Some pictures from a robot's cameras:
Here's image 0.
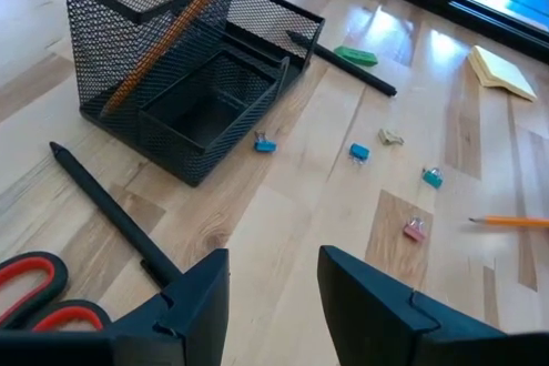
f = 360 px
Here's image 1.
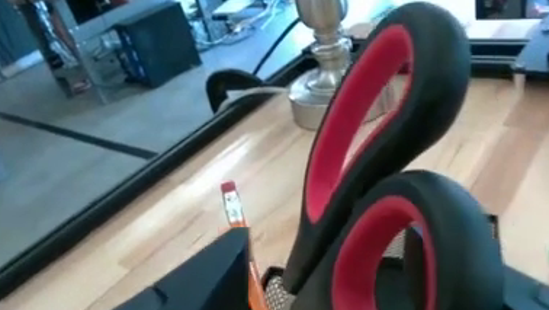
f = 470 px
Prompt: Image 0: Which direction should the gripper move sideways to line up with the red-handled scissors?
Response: Left.

